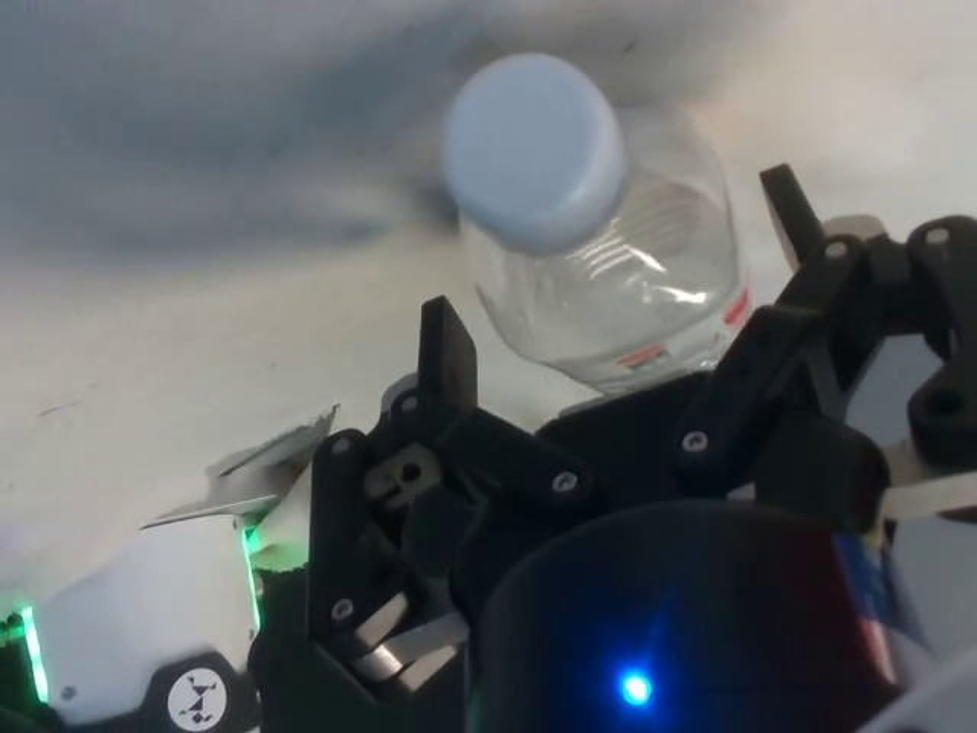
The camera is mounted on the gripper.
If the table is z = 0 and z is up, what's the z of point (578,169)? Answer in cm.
3.8

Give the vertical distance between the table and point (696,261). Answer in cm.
4.8

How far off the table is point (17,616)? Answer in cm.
4.5

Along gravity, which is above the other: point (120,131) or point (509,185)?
point (509,185)

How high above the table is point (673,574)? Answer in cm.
10.4

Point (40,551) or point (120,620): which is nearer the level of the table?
point (40,551)

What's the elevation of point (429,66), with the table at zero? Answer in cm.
0.0

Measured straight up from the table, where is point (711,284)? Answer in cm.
5.2

